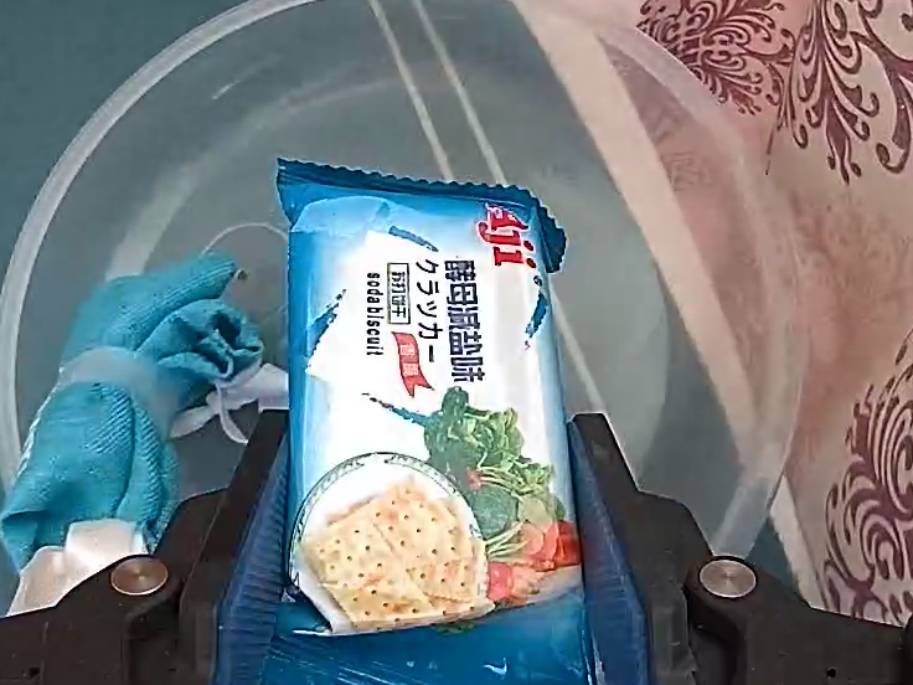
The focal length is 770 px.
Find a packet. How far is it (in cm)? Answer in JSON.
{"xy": [437, 608], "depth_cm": 9.4}
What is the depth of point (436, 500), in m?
0.097
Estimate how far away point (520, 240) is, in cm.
11.2
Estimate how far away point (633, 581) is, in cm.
7.7
